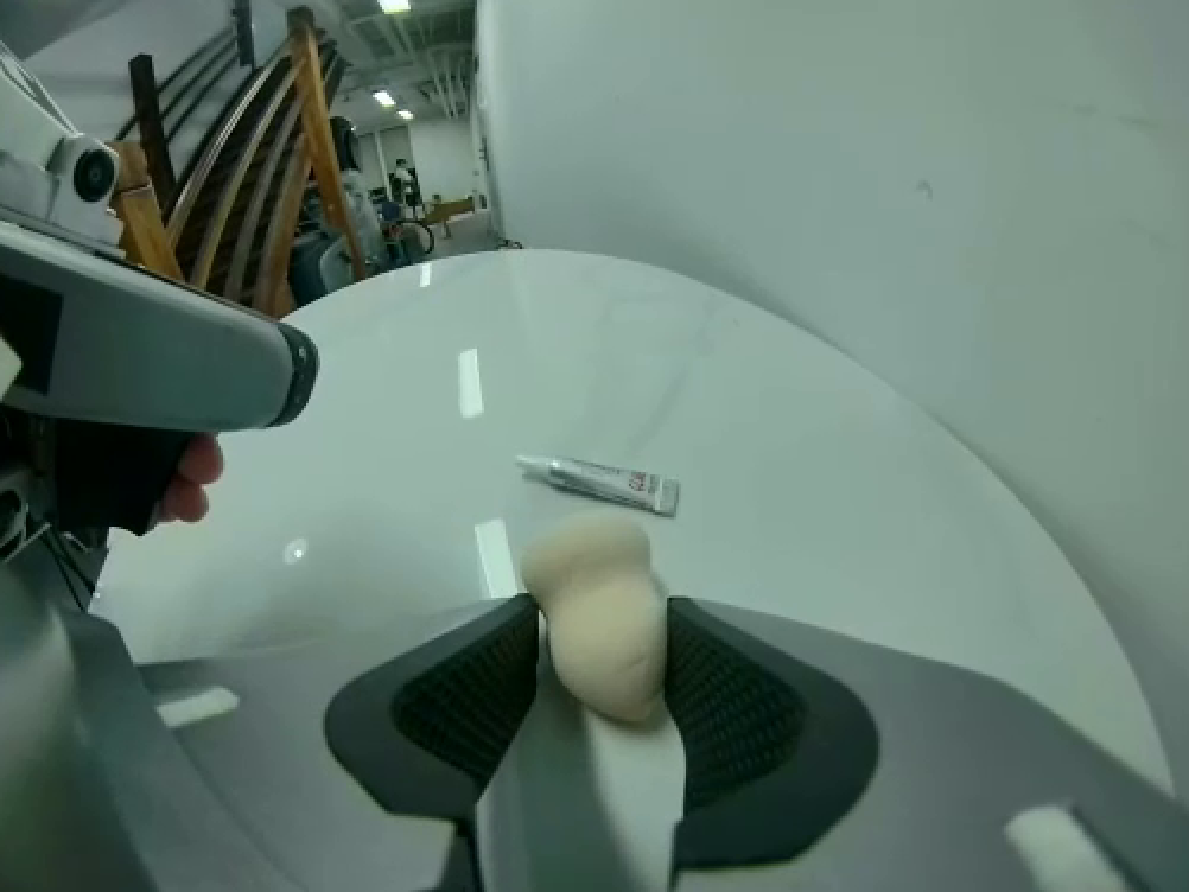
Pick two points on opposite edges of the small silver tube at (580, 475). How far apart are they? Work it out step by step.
Real size: about 7.3 cm
Opposite edges: (517, 459), (676, 500)
Size in pixels = sqrt((676 - 517)^2 + (500 - 459)^2) = 164 px
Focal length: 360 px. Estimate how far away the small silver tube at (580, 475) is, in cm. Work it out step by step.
Distance = focal length * real size / size in pixels = 360 * 7.3 / 164 = 16.0 cm
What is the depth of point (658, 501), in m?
0.146
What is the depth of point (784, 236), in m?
0.260
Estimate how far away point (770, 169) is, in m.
0.248
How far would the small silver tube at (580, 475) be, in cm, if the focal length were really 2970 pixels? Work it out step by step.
Distance = focal length * real size / size in pixels = 2970 * 7.3 / 164 = 132.2 cm
